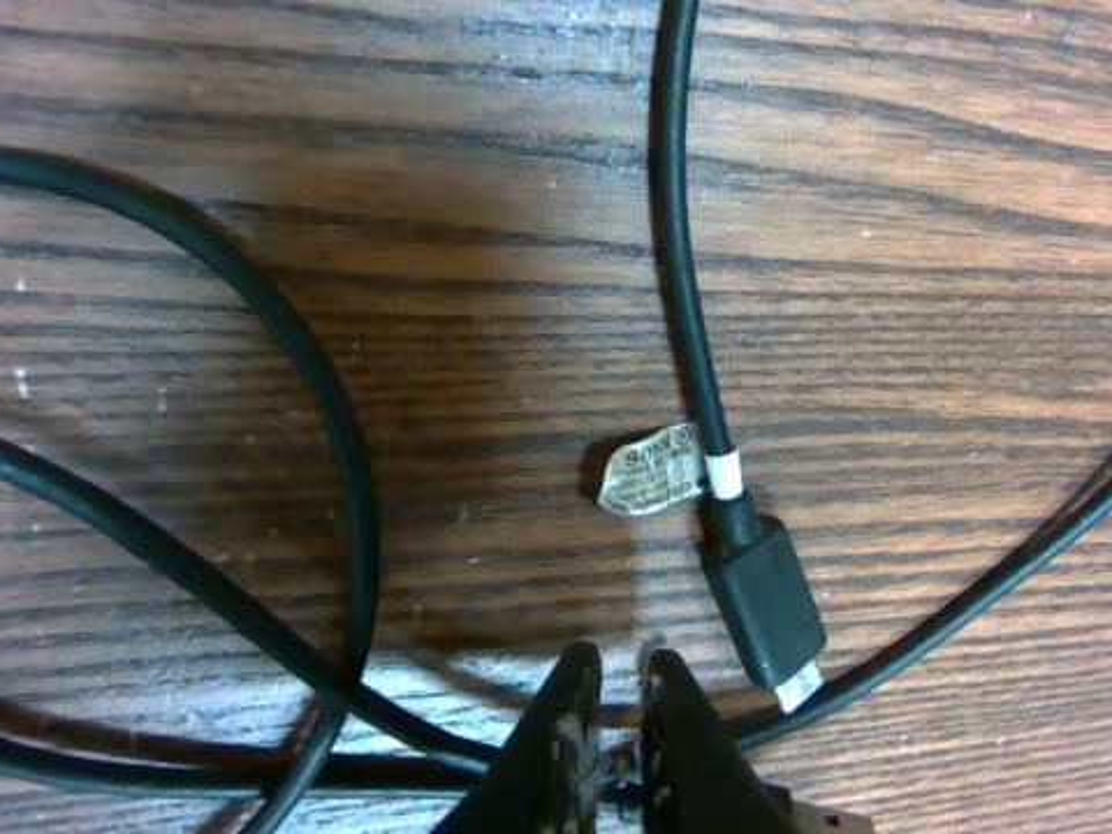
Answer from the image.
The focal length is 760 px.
> To tow the plug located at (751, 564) toward the nearer side edge of the picture, do you pull it left?
no
> One statement says the plug is right of the image centre; another says it is left. Which should be accepted, the second or the first?
the first
